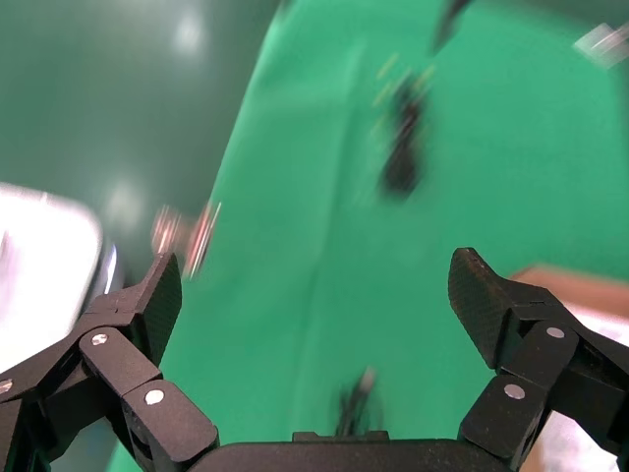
- What's the depth to the surface at (1, 57)?
- The distance between the camera and the surface at (1, 57) comes out to 48.6cm.
- Check: the surface at (283, 400) nearer than 25cm to camera?
- no
- Where along the depth axis is the surface at (609, 296), counting from the camera?
- As far as I can tell, the surface at (609, 296) is 53.7cm from the camera.
- Is distance camera to the surface at (471, 163) smaller than 42cm?
- no
- Quick one: depth of the surface at (371, 186)?
- The photo places the surface at (371, 186) at a depth of 53.1cm.
- Please tell me the depth of the surface at (307, 260) as seen from the camera.
- As far as I can tell, the surface at (307, 260) is 48.0cm from the camera.
